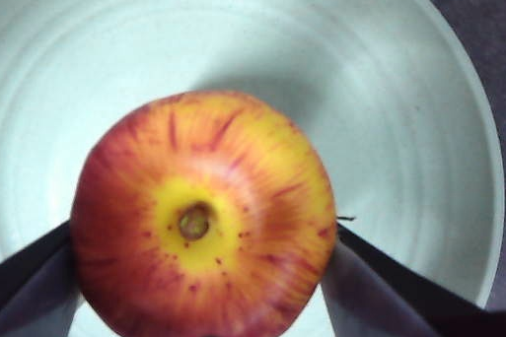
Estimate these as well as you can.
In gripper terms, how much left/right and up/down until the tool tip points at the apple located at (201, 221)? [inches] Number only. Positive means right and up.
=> [0.0, 0.8]
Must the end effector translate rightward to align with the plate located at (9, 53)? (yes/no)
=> No.
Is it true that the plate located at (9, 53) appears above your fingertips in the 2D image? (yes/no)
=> Yes.
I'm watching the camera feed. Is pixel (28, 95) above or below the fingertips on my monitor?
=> Above.
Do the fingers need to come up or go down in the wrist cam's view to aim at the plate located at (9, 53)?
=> up
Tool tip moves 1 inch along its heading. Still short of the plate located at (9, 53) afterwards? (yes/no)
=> Yes.
